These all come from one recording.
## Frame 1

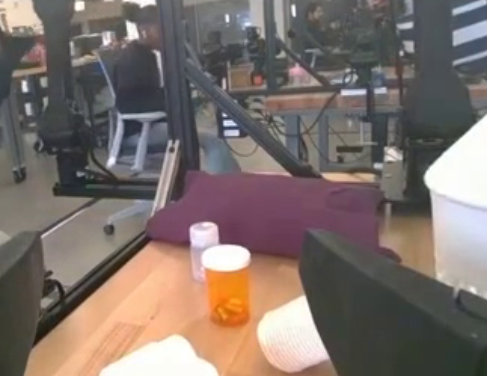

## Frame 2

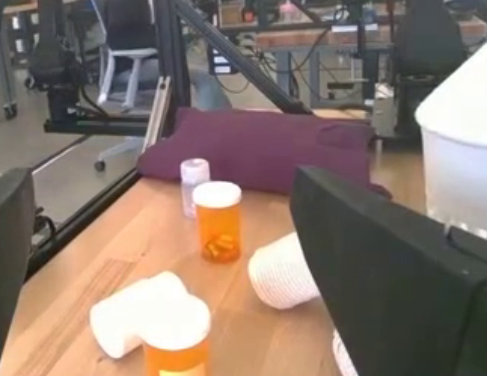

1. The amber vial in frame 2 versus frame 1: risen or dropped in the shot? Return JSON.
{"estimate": "risen"}
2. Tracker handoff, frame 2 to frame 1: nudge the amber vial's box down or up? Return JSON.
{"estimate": "down"}
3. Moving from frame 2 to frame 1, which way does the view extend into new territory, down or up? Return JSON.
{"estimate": "up"}
